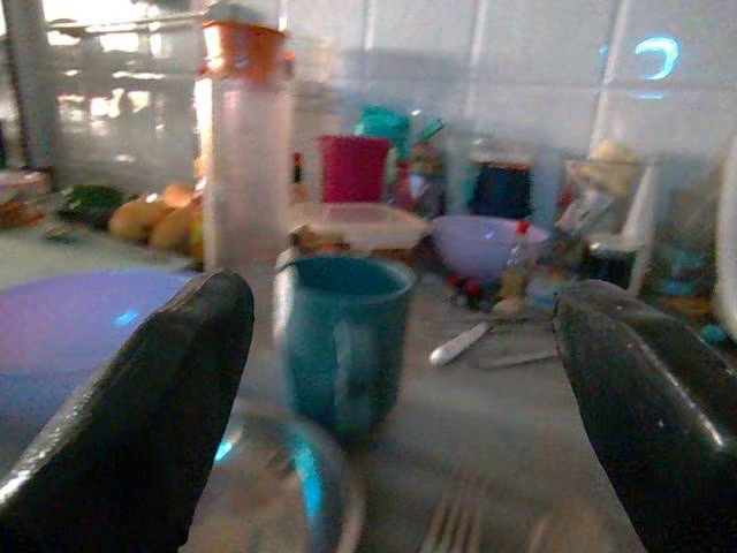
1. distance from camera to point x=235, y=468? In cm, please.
~20.7 cm
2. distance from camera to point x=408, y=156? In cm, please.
~73.4 cm
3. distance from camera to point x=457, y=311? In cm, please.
~45.2 cm
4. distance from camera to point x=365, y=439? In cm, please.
~25.3 cm
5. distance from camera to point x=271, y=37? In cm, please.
~43.5 cm
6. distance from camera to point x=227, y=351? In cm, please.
~8.0 cm
